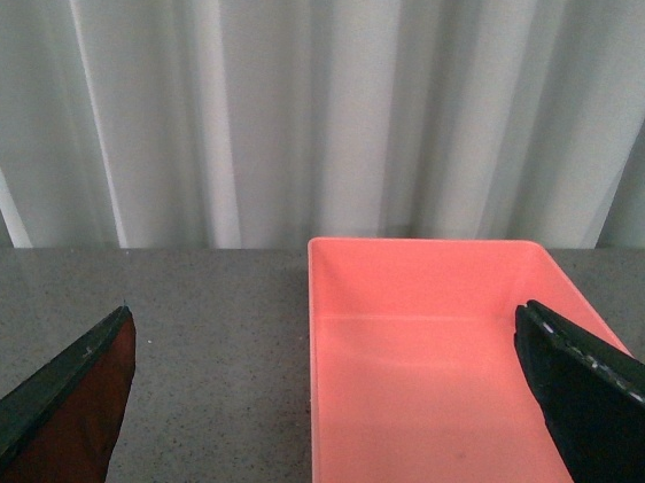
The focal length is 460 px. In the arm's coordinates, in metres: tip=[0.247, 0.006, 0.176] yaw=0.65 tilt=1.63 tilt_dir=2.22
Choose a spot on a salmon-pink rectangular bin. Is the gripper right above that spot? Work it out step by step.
Salmon-pink rectangular bin: at (427, 278)
Spot straight below the gripper: below the picture
Gap right in the picture ≈ 0.155 m
Gap up in the picture ≈ 0.347 m
Picture right, in the arm's axes = (cos(yaw), sin(yaw)) = (cos(0.65), sin(0.65)) = (0.796, 0.605)
Picture up, in the arm's axes = (-sin(yaw), cos(yaw)) = (-0.605, 0.796)
Move = gap right * picture right + gap up * picture up = 0.155 * (0.796, 0.605) + 0.347 * (-0.605, 0.796) = (-0.087, 0.370) m
Goal = tip + move = (0.247, 0.006) + (-0.087, 0.370) = (0.160, 0.376) m
Distance to move = sqrt((-0.087)^2 + 0.370^2) = 0.380 m
Lined up (within 0.02 m)? 0.380 >= 0.02, so no
